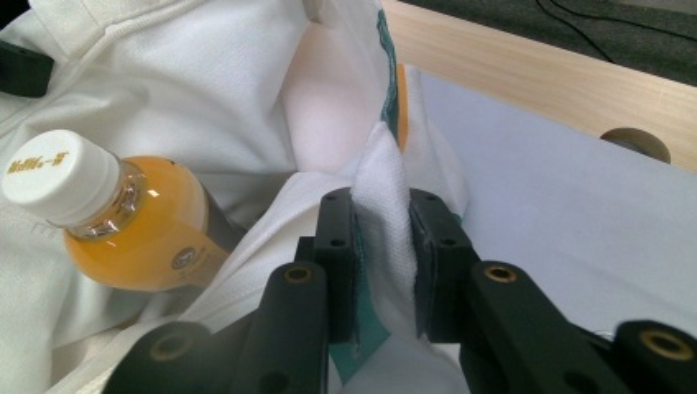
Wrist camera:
> Checking: how far is the spot at pixel (507, 128) from my camera right now?
[A] 52.7 cm
[B] 28.8 cm
[B] 28.8 cm
> Need the closer of the spot at pixel (91, 145) and the spot at pixel (628, 284) to the camera.
[A] the spot at pixel (628, 284)
[B] the spot at pixel (91, 145)
[B] the spot at pixel (91, 145)
> Are the camera and the spot at pixel (618, 352) separated by more than 4 cm?
[A] Yes
[B] No
[A] Yes
> The spot at pixel (426, 278) to the spot at pixel (628, 284), how far?
[A] 21.4 cm
[B] 13.3 cm
[A] 21.4 cm
> What's the z-distance of the spot at pixel (426, 278) from the camera?
[A] 8.3 cm
[B] 17.9 cm
[C] 38.9 cm
[D] 84.4 cm
[A] 8.3 cm
> Estimate depth: the spot at pixel (66, 181).
[A] 11.4 cm
[B] 5.7 cm
[A] 11.4 cm
> How far does the camera sit from the spot at pixel (216, 178)?
[A] 22.0 cm
[B] 10.6 cm
[C] 15.2 cm
[A] 22.0 cm
